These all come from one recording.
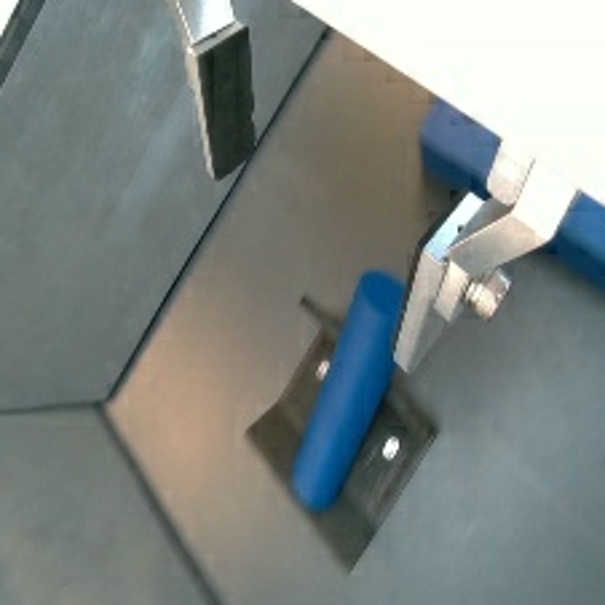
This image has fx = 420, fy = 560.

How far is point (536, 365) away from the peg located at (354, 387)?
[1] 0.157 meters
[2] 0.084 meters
1

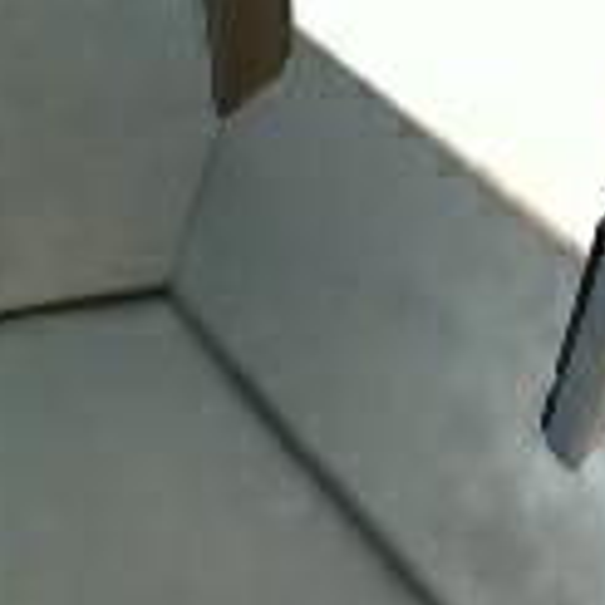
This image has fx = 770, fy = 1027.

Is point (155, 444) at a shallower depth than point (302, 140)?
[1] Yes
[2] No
1

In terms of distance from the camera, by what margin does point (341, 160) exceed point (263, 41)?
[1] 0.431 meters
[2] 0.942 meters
1

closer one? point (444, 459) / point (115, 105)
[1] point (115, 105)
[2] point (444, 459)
2

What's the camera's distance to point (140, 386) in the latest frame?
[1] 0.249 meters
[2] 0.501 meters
2

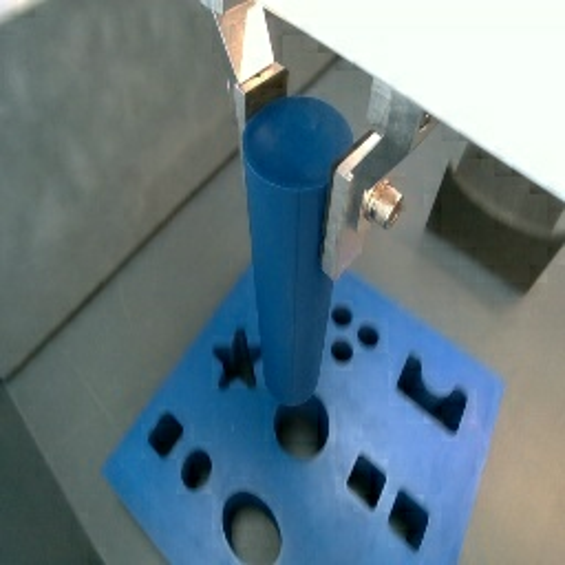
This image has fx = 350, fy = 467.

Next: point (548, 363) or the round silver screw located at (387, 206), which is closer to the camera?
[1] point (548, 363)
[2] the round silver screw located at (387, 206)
2

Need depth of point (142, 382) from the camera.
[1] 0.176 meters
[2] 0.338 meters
2

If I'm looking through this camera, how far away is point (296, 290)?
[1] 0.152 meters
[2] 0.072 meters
1

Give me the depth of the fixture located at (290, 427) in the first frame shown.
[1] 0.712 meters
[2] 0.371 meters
2

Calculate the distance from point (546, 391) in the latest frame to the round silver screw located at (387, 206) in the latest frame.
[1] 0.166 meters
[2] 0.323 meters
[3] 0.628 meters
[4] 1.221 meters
2

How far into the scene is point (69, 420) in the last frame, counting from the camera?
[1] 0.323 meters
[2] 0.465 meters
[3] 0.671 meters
1

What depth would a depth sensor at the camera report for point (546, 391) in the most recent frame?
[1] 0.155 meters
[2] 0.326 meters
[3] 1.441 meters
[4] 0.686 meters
2

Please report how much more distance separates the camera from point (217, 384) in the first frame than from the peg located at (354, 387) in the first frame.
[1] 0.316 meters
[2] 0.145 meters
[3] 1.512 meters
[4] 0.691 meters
2

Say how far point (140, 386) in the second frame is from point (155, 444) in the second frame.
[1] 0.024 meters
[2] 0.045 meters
2

